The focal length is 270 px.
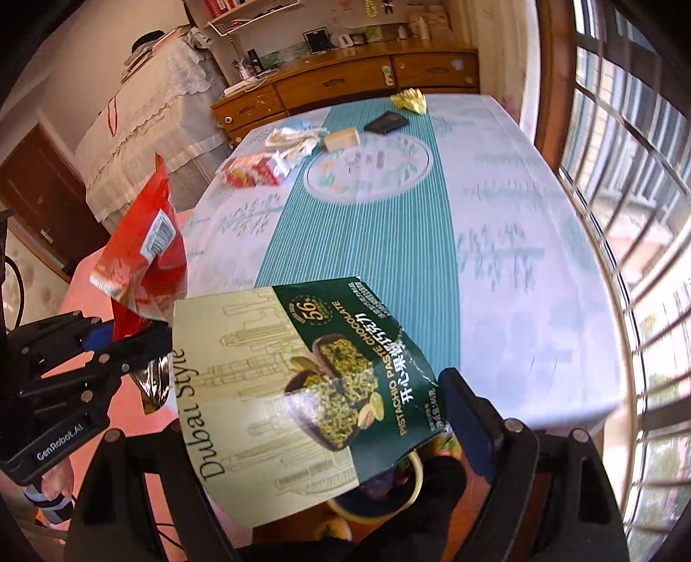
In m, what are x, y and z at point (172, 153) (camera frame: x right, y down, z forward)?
(-0.901, -0.748, 1.002)

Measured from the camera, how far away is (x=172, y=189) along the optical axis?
120.6 centimetres

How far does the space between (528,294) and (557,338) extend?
53mm

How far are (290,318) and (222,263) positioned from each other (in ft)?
0.973

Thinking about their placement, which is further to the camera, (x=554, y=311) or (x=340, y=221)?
(x=340, y=221)

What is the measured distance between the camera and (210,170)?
44.38 inches

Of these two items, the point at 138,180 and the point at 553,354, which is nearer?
the point at 553,354

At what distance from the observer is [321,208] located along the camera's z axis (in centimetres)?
34.5

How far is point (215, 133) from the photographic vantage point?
1.049 m

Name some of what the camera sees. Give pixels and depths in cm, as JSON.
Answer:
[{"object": "red carton", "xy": [255, 171], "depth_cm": 38.3}, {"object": "table", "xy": [518, 260], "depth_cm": 23.5}, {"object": "black packet", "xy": [387, 122], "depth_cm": 40.6}, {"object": "yellow crumpled wrapper", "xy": [410, 100], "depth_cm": 40.1}, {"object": "beige box", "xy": [341, 138], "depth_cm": 39.6}]

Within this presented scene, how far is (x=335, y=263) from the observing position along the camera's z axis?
11.52 inches

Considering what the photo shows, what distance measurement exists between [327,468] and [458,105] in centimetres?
63.8

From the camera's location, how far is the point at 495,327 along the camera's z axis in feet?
0.696

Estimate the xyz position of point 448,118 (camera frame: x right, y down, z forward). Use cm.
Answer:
(19.8, -34.7, 39.8)

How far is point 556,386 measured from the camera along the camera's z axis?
16.9 centimetres

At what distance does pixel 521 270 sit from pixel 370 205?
0.656 feet

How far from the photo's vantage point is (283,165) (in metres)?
0.391

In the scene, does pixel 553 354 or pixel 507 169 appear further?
pixel 507 169
